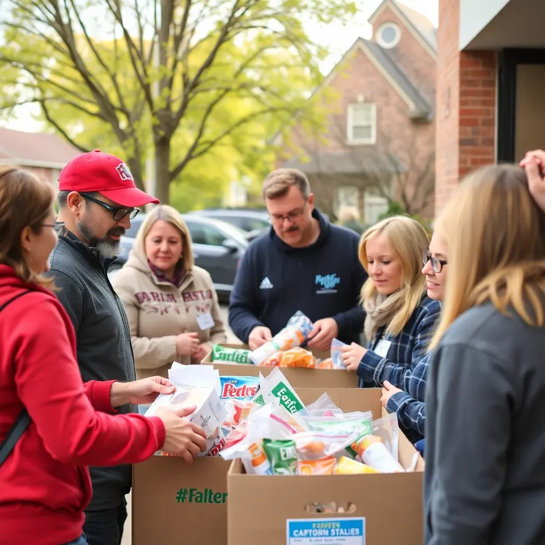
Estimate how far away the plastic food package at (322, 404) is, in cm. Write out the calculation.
Edge pixels: (305, 409), (341, 409)
Real span ≈ 12.4 cm
Span in pixels = 341 - 305 = 36 px
Focal length ≈ 650 px
Distance from the camera = focal length × real span / span in pixels = 650 × 12.4 / 36 = 223.9 cm
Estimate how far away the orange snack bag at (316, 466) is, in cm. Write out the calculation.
Edge pixels: (296, 466), (335, 465)
Real span ≈ 10.8 cm
Span in pixels = √((335 - 296)² + (466 - 465)²) = 39 px
Distance from the camera = focal length × real span / span in pixels = 650 × 10.8 / 39 = 180.0 cm
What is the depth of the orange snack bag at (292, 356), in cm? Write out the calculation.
Edge pixels: (264, 361), (315, 363)
Real span ≈ 22.6 cm
Span in pixels = √((315 - 264)² + (363 - 361)²) = 51 px
Distance from the camera = focal length × real span / span in pixels = 650 × 22.6 / 51 = 288.0 cm
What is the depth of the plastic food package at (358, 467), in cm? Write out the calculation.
Edge pixels: (333, 471), (378, 471)
Real span ≈ 12.1 cm
Span in pixels = 378 - 333 = 45 px
Distance from the camera = focal length × real span / span in pixels = 650 × 12.1 / 45 = 174.8 cm
